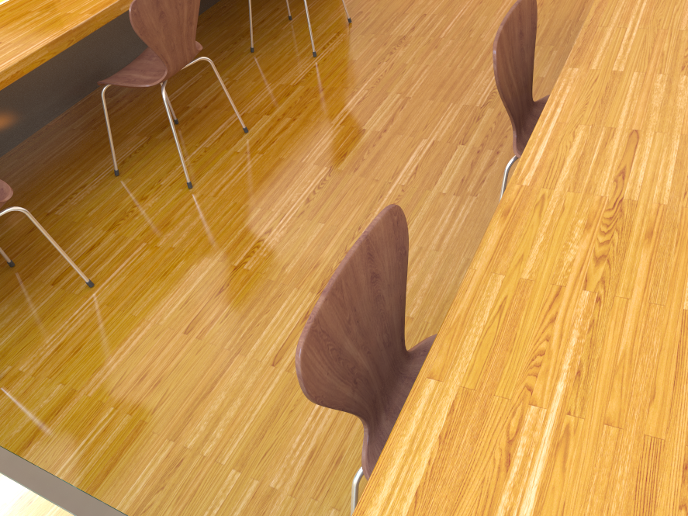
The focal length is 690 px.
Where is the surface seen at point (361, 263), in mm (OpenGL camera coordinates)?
(27, -9, -1103)

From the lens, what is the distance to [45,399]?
188 cm

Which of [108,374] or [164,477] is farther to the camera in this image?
[108,374]

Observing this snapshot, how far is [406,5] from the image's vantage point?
145 inches

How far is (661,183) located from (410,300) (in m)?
0.86

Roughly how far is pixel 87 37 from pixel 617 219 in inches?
114

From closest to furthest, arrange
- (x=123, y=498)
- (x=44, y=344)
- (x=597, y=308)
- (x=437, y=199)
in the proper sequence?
(x=597, y=308) → (x=123, y=498) → (x=44, y=344) → (x=437, y=199)

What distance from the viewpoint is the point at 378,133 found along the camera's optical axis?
2.70 meters

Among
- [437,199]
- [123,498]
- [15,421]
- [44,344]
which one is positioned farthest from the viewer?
[437,199]

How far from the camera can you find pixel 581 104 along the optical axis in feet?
4.90

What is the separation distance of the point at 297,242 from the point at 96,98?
165 cm

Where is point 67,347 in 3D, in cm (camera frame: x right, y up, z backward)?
(-81, -26, -202)

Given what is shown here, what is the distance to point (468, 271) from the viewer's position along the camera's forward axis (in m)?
1.14

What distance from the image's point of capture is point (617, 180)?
1271mm

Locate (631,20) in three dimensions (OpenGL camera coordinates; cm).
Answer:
(75, 62, -177)

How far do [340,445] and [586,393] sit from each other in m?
0.82

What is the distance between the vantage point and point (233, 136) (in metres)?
2.84

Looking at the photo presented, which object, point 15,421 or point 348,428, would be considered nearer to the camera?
point 348,428

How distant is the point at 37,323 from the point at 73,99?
1.55 metres

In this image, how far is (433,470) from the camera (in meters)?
0.87

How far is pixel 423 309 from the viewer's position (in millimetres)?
1937

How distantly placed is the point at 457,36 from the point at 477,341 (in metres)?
2.58
